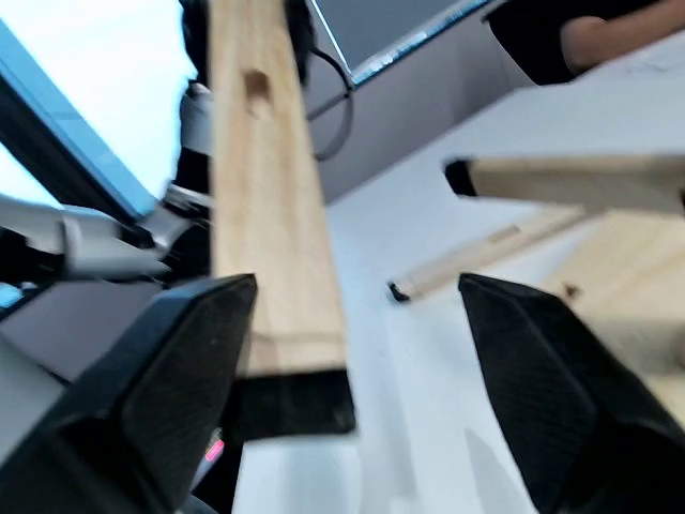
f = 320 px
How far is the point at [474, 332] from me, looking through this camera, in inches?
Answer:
Along the camera's viewing axis, the point at [474, 332] is 3.7 in out.
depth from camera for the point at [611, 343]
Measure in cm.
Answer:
The point at [611, 343] lies at roughly 19.1 cm from the camera.
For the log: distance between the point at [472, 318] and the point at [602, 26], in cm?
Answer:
The distance from the point at [472, 318] to the point at [602, 26] is 89.2 cm.
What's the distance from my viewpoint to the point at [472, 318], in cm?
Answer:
The point at [472, 318] lies at roughly 9.4 cm from the camera.
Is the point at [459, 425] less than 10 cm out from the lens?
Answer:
no
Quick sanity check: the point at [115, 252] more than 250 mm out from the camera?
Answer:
yes
